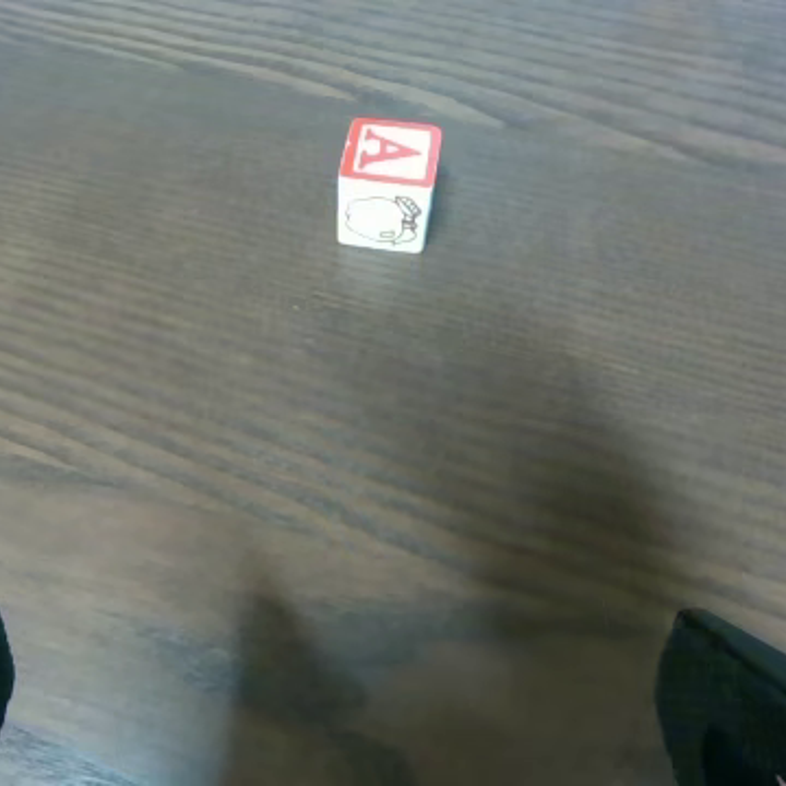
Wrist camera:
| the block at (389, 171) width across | 3 centimeters |
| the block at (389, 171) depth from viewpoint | 22 centimeters |
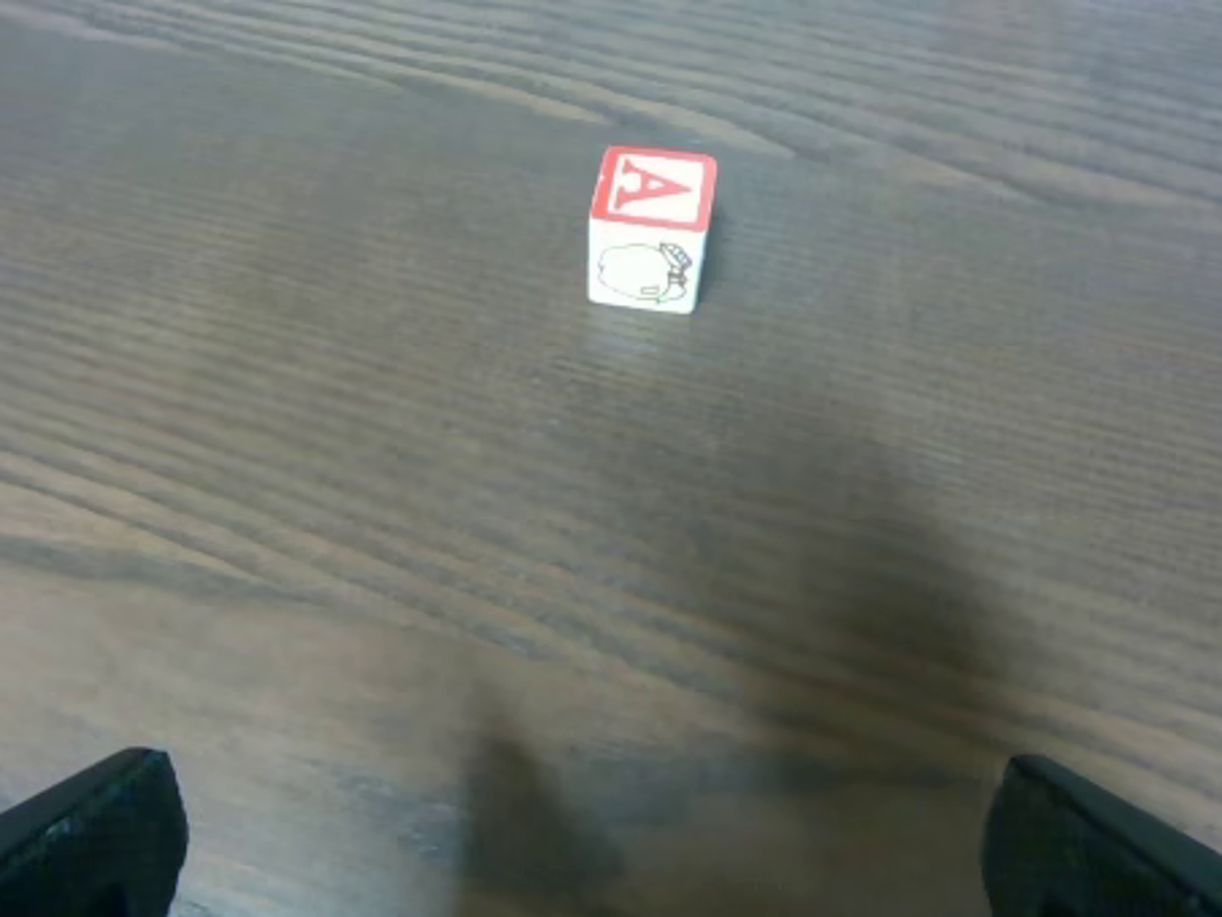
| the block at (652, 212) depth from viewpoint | 22 centimeters |
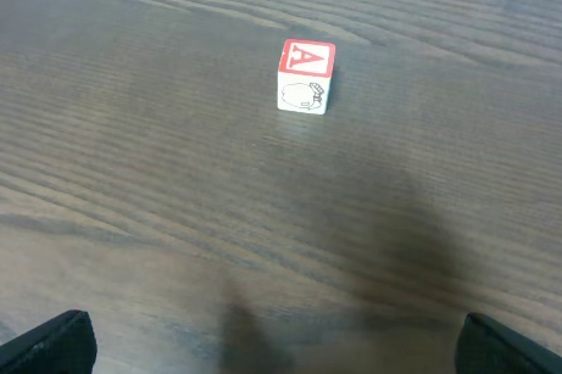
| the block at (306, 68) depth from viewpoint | 22 centimeters |
